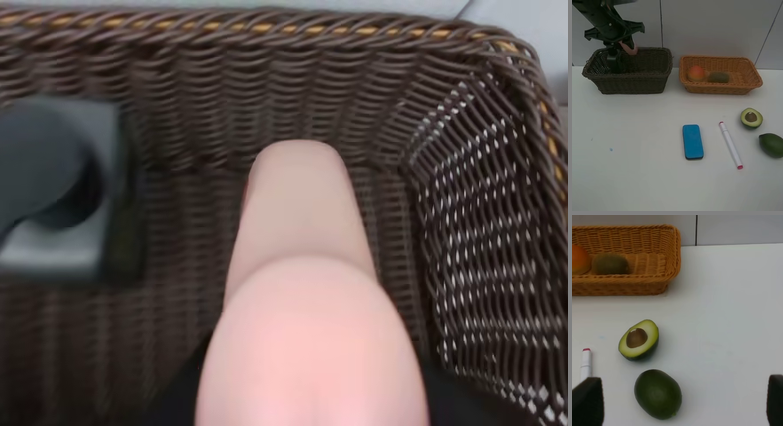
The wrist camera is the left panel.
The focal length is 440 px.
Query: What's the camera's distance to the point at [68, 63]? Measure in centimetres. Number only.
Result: 25.5
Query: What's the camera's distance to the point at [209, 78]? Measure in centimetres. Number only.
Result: 27.7
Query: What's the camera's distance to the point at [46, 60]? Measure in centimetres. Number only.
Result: 25.2
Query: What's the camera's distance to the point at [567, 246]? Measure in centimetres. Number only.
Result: 24.9
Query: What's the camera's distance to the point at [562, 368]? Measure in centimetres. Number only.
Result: 24.1
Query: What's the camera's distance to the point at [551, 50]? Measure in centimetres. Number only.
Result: 36.1
